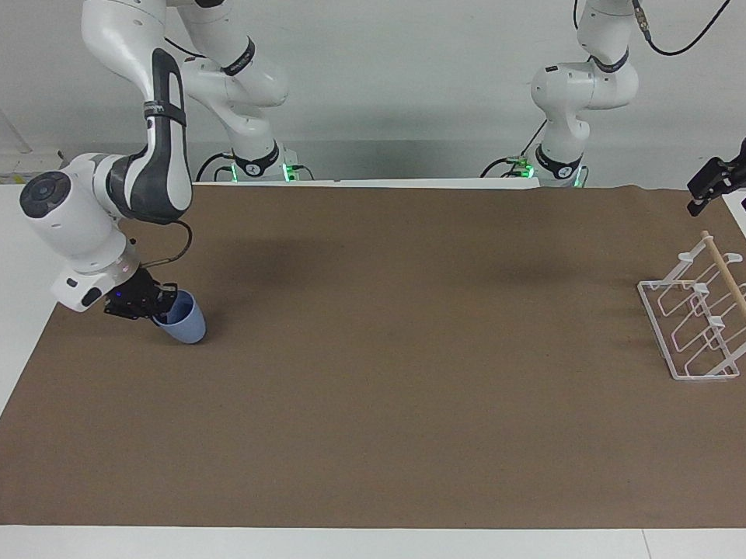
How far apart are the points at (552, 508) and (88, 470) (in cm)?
79.6
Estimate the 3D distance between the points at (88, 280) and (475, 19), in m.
1.34
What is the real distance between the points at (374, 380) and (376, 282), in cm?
23.3
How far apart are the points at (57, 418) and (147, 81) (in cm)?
63.0
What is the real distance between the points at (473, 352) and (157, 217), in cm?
62.0
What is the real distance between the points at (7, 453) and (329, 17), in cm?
138.4
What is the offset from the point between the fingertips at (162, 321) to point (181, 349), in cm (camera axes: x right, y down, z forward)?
1.9, 6.1, 3.6
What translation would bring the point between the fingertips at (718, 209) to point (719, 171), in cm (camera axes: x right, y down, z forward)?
-6.1, -3.7, -9.5
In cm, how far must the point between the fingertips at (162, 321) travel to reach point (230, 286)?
16.7
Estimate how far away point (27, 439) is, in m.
0.86
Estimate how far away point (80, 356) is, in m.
0.95
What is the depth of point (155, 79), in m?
0.69
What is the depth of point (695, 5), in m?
1.48
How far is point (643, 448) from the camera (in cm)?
86.2
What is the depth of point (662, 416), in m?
0.90
